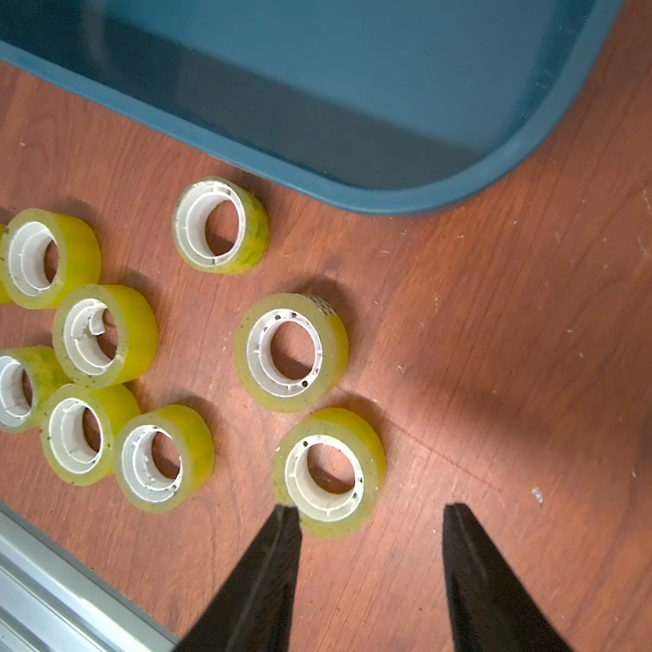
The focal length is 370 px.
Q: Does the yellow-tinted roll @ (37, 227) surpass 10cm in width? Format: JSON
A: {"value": false}
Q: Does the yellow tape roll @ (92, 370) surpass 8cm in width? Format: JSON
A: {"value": false}
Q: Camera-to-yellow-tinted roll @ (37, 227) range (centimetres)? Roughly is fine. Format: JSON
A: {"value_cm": 19}
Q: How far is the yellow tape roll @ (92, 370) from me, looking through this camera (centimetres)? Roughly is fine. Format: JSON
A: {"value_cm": 18}
